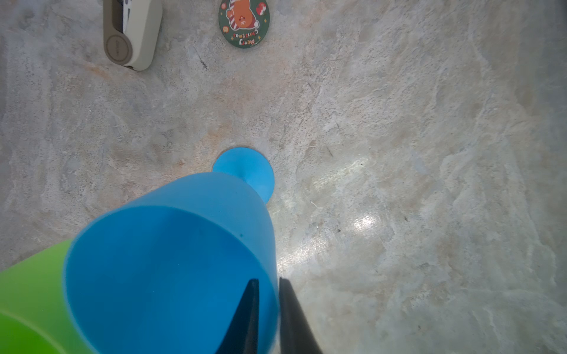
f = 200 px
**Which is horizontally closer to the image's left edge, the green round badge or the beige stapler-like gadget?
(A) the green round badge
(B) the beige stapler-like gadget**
(B) the beige stapler-like gadget

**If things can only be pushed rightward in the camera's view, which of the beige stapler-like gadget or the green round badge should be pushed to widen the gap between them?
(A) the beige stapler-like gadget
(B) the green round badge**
(B) the green round badge

